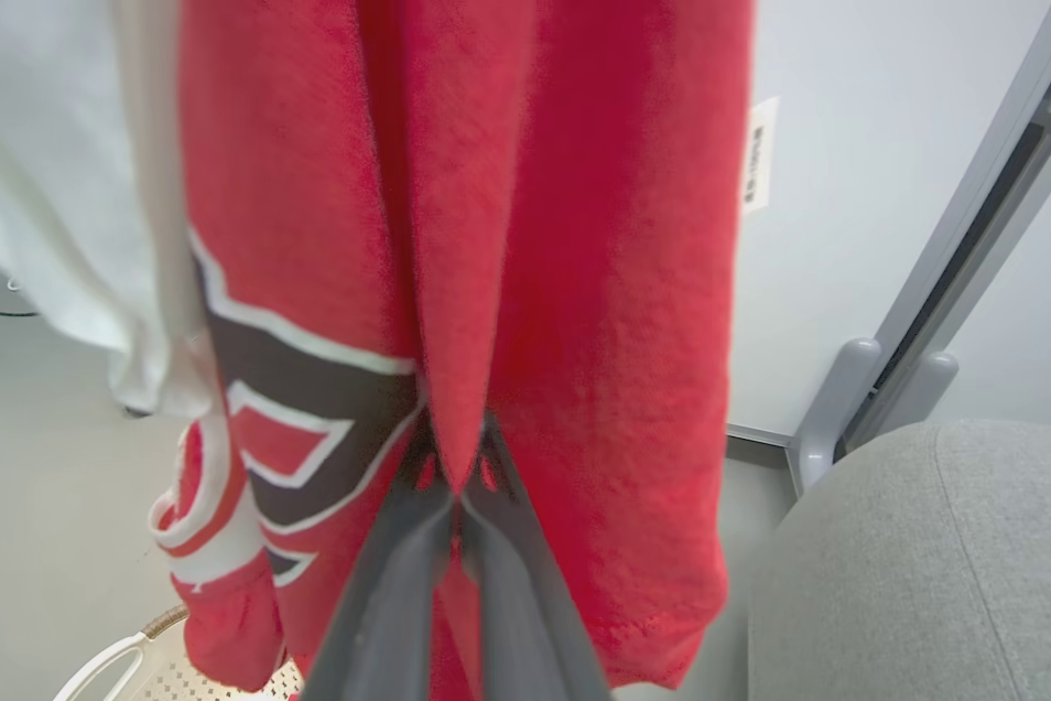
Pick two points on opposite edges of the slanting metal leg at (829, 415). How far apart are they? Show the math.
Actual size ≈ 19.9 cm
Endpoints: (794, 486), (868, 339)
Size in pixels = √((868 − 794)² + (486 − 339)²) = 165 px
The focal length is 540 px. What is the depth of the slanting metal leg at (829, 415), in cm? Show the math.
Distance = focal length × actual size / size in pixels = 540 × 19.9 / 165 = 65.1 cm
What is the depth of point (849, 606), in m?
0.317
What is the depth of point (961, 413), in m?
0.603
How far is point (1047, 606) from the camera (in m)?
0.234
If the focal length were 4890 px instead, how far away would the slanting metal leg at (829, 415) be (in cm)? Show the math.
Distance = focal length × actual size / size in pixels = 4890 × 19.9 / 165 = 589.8 cm
